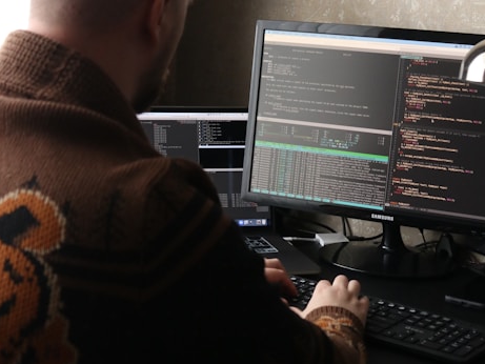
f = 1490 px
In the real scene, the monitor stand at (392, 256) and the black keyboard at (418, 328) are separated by 0.41 m, point to point.
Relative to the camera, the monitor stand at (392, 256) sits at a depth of 2.58 m.
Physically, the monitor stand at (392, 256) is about 0.23 m in length.
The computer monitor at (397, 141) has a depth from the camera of 2.50 m.
